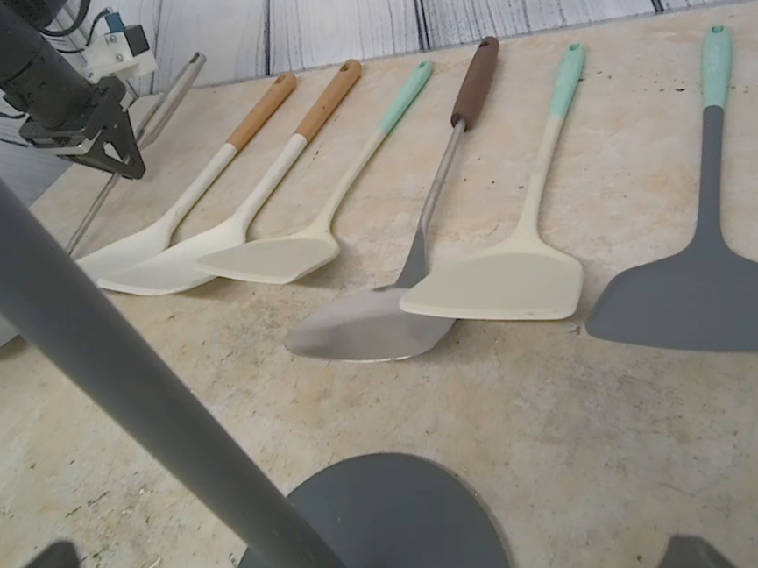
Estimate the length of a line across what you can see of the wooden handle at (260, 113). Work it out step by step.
Real size ≈ 10.2 cm
Edge pixels: (233, 147), (293, 74)
Apparent size = sqrt((293 - 233)^2 + (147 - 74)^2) = 94 px
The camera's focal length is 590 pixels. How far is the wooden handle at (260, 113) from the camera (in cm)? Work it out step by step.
Depth = focal length * real size / apparent size = 590 * 10.2 / 94 = 64.0 cm
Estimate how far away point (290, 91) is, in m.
0.626
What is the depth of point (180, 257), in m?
0.470
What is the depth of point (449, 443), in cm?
28.9
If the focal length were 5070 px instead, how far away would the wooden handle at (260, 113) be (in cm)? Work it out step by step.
Depth = focal length * real size / apparent size = 5070 * 10.2 / 94 = 550.1 cm
